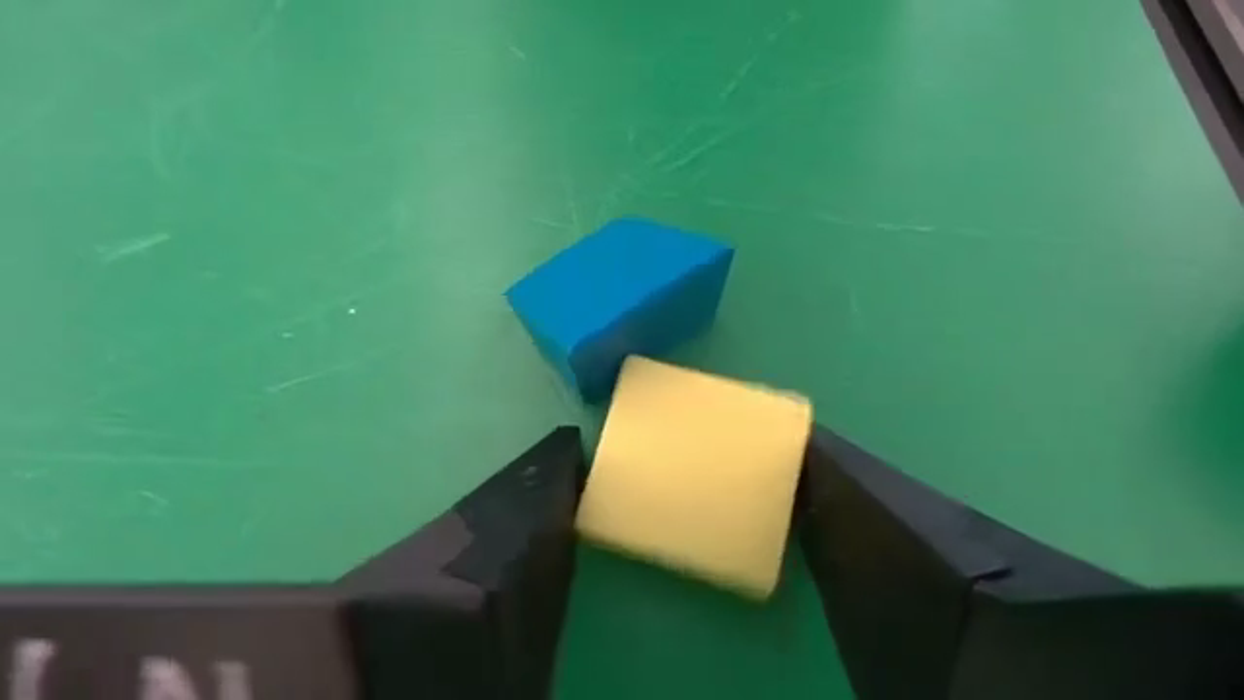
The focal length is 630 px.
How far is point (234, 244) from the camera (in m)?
0.122
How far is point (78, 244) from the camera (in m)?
0.124
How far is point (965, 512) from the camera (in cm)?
7.3
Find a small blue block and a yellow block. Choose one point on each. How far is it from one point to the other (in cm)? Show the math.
Small blue block: at (624, 294), depth: about 9.3 cm
Yellow block: at (689, 494), depth: about 9.1 cm
Difference across the image: about 3.1 cm
Depth difference = 9.3 - 9.1 = 0.2 cm
Distance = sqrt(difference across the image^2 + depth difference^2) = sqrt(3.1^2 + 0.2^2) = 3.1 cm
